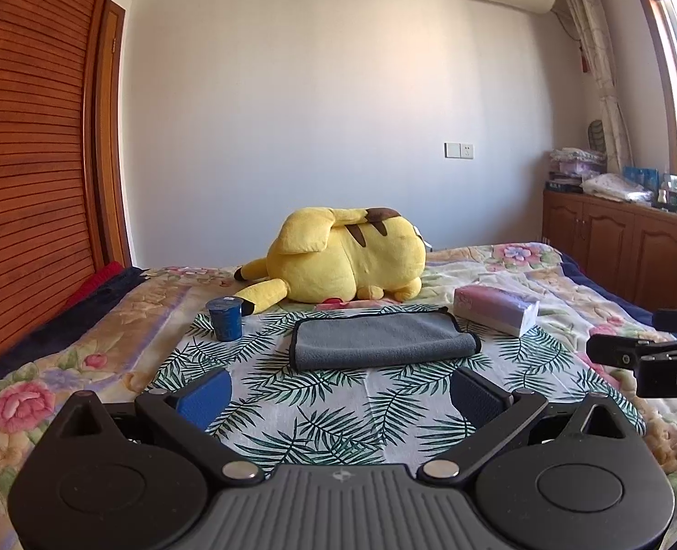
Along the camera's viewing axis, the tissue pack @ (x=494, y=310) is 57.6 cm out.
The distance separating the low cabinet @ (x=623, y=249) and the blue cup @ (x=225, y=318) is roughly 162.6 cm.
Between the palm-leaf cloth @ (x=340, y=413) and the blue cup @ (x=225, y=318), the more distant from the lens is the blue cup.
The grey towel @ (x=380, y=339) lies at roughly 55.0 cm from the camera.
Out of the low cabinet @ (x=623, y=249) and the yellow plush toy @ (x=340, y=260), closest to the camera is the yellow plush toy.
